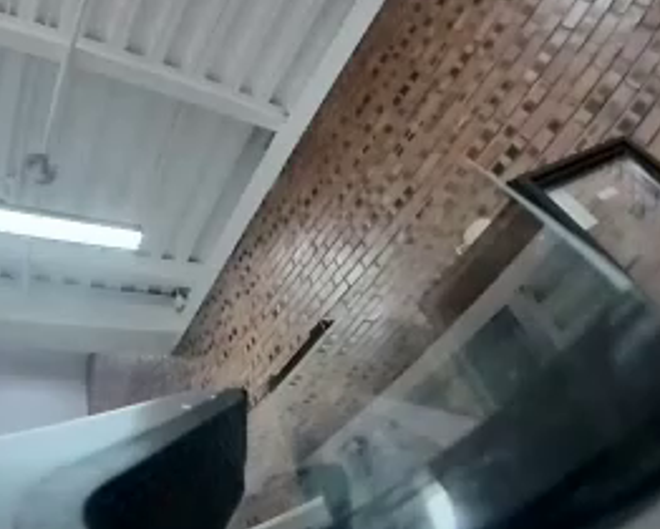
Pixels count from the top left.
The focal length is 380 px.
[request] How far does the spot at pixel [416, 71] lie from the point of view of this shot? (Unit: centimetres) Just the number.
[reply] 148.2
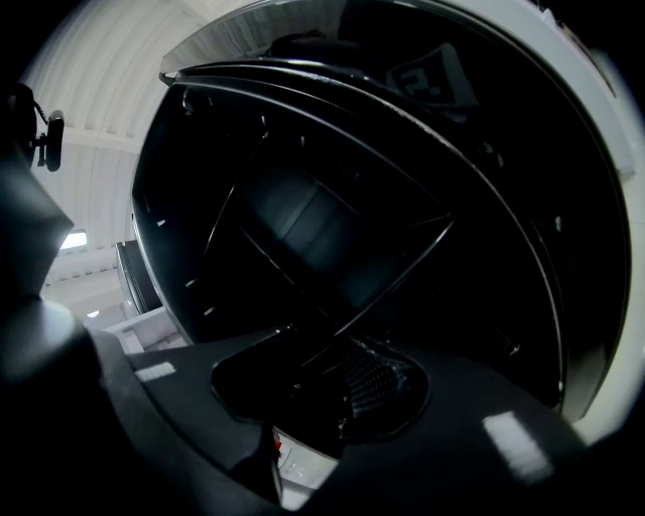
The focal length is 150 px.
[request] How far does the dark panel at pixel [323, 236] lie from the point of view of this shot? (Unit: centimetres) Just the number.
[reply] 41.0
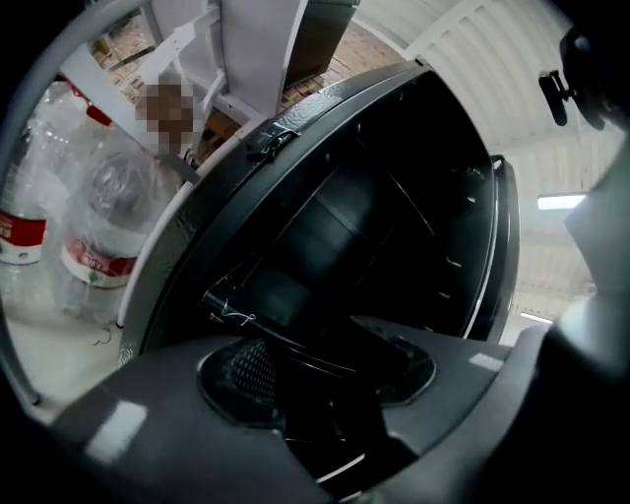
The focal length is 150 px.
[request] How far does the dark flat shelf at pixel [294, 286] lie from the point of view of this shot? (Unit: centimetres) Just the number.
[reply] 39.4
